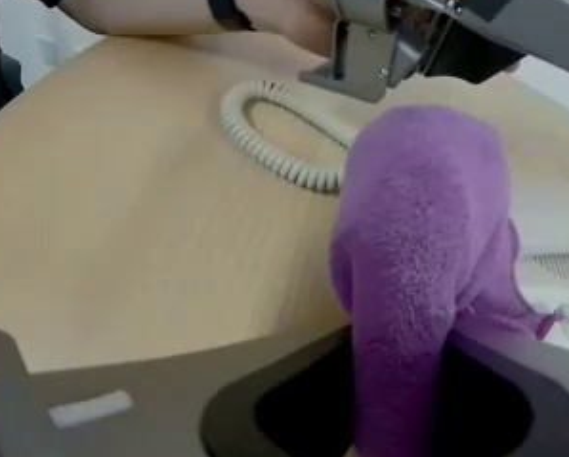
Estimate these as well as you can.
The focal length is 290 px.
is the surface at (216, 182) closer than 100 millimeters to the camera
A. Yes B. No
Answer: B. No
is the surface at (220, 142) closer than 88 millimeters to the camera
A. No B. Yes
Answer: A. No
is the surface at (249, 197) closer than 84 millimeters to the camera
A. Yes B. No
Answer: B. No
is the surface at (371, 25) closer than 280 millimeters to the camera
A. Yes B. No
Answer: A. Yes
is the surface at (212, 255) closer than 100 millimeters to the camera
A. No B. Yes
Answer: A. No
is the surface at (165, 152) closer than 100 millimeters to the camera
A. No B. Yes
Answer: A. No
